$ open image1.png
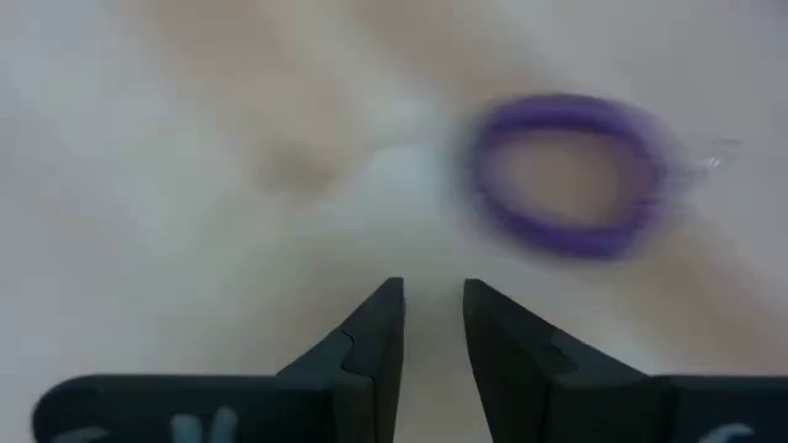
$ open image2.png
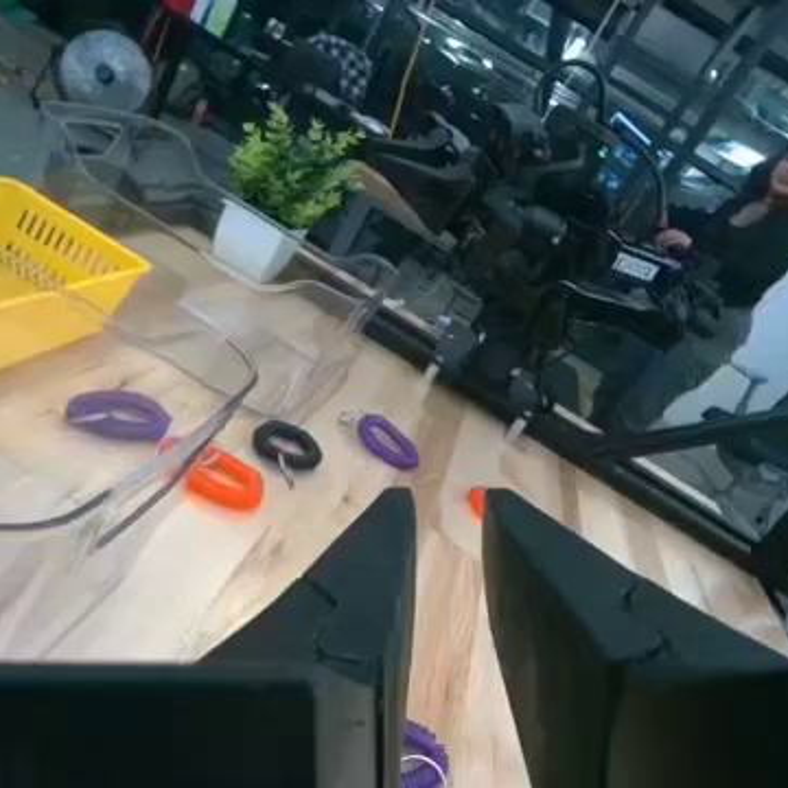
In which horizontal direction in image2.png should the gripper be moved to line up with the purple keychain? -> left
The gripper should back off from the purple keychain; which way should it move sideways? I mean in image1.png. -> left
